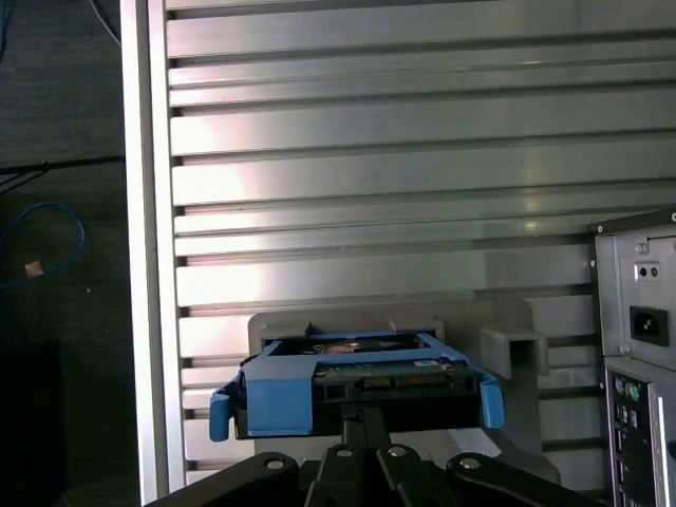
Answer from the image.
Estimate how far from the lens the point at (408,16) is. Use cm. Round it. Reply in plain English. Its depth is about 33 cm.
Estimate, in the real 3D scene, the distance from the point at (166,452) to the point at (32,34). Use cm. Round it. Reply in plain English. 137 cm or so.
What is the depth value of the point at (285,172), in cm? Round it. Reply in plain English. That's 33 cm.
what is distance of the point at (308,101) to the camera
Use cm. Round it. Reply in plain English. Around 33 cm.
